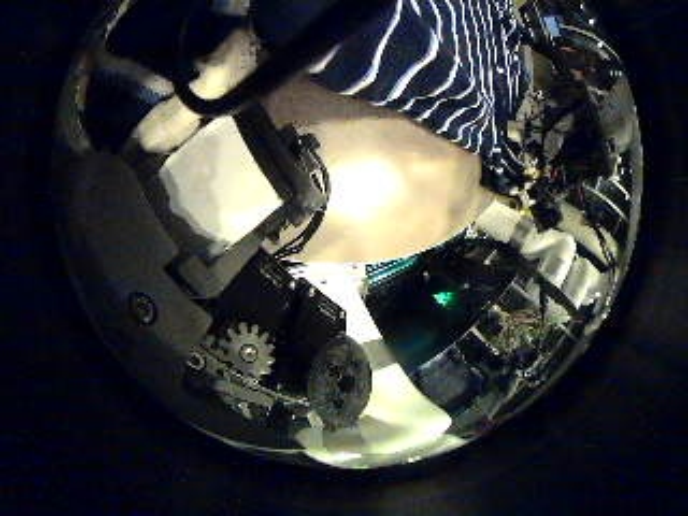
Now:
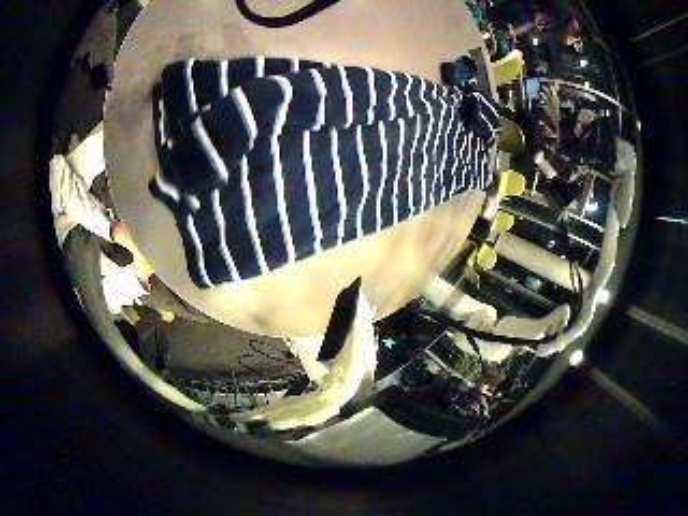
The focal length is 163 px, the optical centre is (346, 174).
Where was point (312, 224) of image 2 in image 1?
moved
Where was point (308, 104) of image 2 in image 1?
moved
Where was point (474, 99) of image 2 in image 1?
moved
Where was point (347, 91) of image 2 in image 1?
out of view
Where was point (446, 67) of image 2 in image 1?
out of view
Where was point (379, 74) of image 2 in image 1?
out of view
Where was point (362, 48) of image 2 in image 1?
out of view
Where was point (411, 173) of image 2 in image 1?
out of view
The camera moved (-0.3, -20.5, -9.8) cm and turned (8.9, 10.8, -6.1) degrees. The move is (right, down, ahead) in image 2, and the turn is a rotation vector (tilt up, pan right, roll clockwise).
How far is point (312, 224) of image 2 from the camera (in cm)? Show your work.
Match in image 1: it moved, so can't triangulate
Estimated depth ≈ 14.2 cm
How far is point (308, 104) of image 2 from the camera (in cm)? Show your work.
Match in image 1: it moved, so can't triangulate
Estimated depth ≈ 10.6 cm
